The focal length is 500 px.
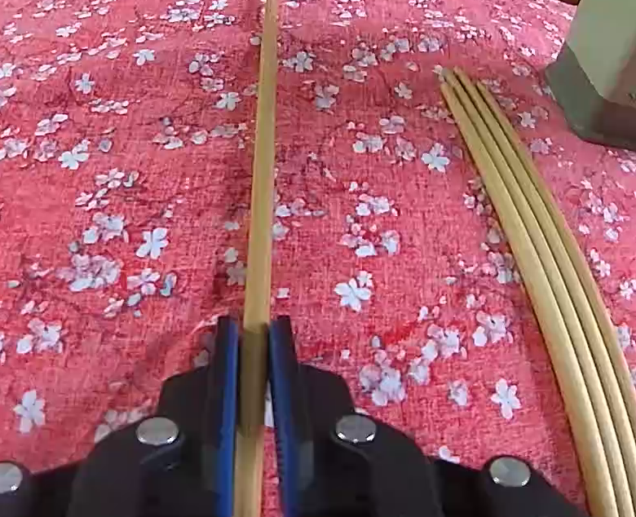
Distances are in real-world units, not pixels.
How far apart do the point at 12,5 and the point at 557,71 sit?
0.296 meters

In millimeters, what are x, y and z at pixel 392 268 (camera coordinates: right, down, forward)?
(23, 3, 152)

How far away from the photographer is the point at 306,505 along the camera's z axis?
7.1cm

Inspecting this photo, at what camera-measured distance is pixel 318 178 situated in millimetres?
169

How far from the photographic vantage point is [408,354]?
13.7 centimetres

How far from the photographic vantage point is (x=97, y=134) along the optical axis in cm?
16.6

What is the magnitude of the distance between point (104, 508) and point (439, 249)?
12.7 centimetres

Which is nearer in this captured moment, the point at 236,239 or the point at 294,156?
the point at 236,239

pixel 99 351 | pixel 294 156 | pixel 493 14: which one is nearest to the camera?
pixel 99 351

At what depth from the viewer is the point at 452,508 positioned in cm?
7.4

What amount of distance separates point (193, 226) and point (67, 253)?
0.131 ft

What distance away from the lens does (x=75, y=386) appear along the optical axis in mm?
116

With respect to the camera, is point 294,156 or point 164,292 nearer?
point 164,292

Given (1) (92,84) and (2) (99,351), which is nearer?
(2) (99,351)

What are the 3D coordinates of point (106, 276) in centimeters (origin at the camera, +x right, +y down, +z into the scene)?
(-6.0, 0.6, 13.5)

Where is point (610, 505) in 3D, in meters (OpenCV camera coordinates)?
(0.085, 0.071, 0.113)

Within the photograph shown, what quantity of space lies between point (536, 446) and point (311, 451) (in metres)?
0.082

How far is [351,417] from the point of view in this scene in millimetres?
84

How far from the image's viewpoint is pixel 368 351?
136 mm

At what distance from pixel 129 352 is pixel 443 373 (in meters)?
0.086

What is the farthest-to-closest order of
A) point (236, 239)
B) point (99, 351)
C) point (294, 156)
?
1. point (294, 156)
2. point (236, 239)
3. point (99, 351)

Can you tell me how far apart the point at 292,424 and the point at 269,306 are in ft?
0.161

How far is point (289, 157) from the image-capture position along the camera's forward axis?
0.172 meters
